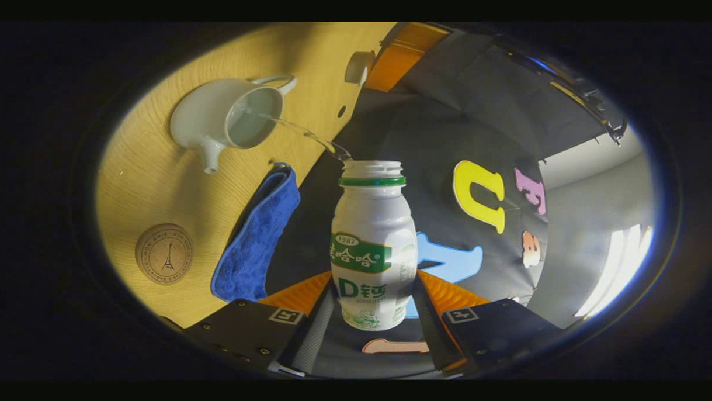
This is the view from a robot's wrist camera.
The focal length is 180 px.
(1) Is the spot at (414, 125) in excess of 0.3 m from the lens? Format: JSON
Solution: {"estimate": true}
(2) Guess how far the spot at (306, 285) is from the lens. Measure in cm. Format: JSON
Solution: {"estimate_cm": 11.3}
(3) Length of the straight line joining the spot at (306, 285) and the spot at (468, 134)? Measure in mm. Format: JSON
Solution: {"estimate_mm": 800}
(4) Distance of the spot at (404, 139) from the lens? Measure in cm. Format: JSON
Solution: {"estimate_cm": 58.7}
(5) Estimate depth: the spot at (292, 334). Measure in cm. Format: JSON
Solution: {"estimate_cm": 4.9}
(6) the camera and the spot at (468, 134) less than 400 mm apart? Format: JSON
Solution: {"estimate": false}
